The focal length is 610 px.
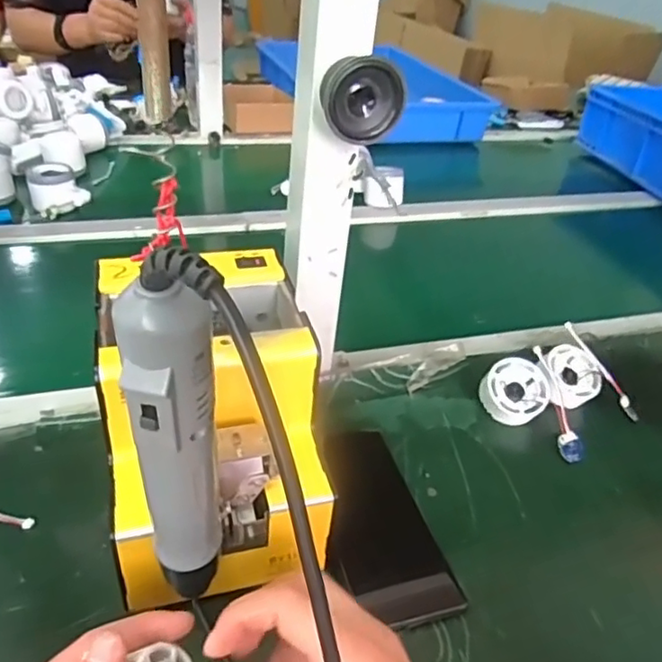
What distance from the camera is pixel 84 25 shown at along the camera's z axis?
130.9cm

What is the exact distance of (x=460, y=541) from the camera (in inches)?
16.73

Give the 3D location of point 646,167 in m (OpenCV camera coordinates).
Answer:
(0.546, -0.283, 1.051)

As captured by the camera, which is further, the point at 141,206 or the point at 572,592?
the point at 141,206

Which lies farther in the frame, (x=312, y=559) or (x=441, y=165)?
(x=441, y=165)

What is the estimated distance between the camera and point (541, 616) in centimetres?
38.8

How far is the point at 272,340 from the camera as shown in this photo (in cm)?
36.2

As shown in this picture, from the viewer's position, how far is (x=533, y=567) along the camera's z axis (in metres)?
0.417

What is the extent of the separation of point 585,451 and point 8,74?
3.364 ft

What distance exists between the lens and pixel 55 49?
1.366 meters

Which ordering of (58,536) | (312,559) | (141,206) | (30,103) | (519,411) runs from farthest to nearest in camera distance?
(141,206) > (30,103) > (519,411) > (58,536) > (312,559)

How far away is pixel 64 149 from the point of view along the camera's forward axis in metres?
0.909

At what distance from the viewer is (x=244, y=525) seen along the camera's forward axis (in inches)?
13.73

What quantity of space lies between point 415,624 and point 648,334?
422mm

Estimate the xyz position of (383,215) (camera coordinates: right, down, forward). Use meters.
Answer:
(0.080, -0.175, 0.919)

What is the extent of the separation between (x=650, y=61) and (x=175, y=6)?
1.799 meters

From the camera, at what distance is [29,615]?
354mm

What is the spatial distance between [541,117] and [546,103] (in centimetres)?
9.8

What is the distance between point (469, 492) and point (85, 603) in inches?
10.88

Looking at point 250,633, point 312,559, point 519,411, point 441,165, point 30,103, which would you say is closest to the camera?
point 312,559

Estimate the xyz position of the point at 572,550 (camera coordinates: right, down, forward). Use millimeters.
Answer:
(172, 157, 433)

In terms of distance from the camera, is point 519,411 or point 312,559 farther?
point 519,411

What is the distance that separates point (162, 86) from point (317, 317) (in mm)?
332
